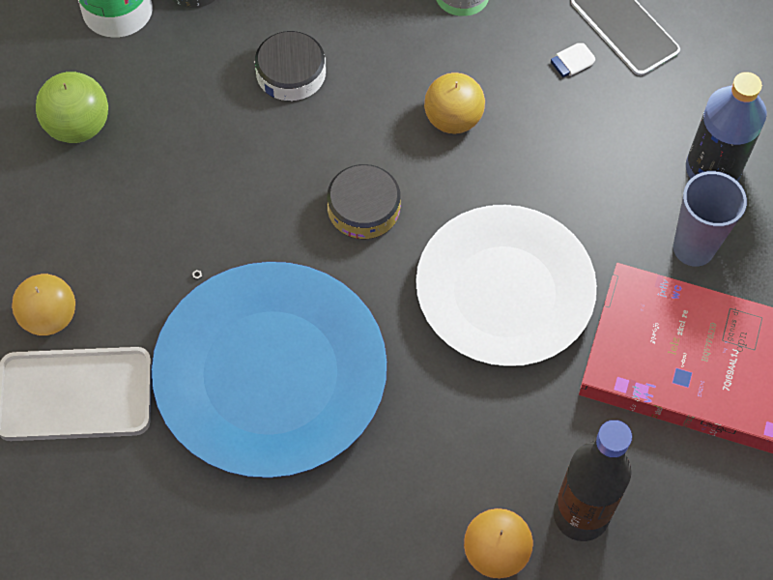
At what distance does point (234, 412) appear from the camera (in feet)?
5.129

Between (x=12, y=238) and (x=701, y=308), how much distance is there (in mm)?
791

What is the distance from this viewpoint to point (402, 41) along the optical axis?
179.4 centimetres

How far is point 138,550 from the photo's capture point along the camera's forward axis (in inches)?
58.93

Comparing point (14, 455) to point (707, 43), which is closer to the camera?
point (14, 455)

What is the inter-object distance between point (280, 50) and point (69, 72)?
253mm

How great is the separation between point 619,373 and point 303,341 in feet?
1.148

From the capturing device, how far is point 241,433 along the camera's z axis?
1.551 m

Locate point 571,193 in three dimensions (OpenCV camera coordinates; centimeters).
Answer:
(21.9, -11.4, 169.7)

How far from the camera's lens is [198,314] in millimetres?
1605

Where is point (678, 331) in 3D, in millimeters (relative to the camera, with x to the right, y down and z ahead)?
(322, 45, 1583)

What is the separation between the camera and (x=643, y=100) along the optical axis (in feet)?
5.769

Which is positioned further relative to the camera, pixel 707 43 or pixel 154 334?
pixel 707 43

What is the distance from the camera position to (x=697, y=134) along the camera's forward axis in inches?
65.22

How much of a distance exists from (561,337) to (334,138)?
37.4 cm

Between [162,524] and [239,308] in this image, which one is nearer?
[162,524]

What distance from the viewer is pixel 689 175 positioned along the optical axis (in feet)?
5.603
